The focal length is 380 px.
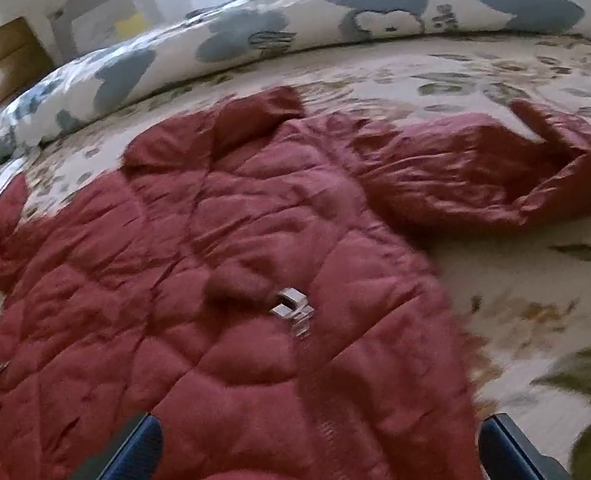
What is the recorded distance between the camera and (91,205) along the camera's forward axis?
0.410 metres

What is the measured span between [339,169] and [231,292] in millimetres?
154

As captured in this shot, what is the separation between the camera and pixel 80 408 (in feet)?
0.679

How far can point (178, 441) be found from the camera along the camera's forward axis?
17.6 cm

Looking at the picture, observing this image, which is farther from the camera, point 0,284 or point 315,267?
point 0,284

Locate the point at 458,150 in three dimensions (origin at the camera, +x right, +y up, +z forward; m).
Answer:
(0.135, 0.080, 0.293)

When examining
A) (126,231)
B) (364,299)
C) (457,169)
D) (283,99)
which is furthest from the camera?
(283,99)

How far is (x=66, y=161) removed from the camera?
0.724 m

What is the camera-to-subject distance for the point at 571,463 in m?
0.132

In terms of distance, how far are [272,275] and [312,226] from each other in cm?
5.2

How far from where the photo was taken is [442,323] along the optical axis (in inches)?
7.58

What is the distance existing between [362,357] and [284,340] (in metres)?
0.051

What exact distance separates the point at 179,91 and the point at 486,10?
712 millimetres

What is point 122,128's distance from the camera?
2.399 ft

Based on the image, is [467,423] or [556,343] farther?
[556,343]

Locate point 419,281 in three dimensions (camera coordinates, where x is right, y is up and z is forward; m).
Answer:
(0.075, -0.024, 0.220)

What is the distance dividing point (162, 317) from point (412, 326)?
0.171 metres

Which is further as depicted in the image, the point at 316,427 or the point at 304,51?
the point at 304,51

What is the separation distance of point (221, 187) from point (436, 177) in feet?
0.664

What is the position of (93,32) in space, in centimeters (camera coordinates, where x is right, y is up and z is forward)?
(-88.7, 95.7, 131.3)

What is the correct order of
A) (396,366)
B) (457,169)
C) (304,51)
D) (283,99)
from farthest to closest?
(304,51) > (283,99) > (457,169) > (396,366)

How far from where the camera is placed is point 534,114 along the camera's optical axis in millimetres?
304

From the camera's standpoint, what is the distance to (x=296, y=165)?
0.357 m
